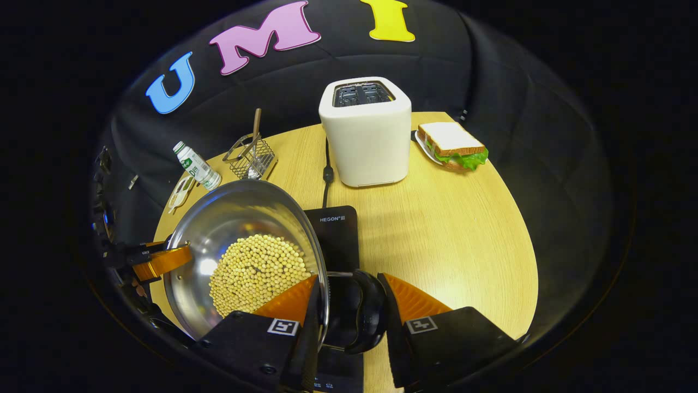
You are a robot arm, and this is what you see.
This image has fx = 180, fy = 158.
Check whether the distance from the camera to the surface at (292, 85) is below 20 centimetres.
no
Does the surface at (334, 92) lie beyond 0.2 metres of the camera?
yes
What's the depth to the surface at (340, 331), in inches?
5.6 inches
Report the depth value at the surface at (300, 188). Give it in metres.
0.357 metres
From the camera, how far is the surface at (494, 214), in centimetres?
22.2 centimetres
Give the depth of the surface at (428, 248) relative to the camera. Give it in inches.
8.8 inches
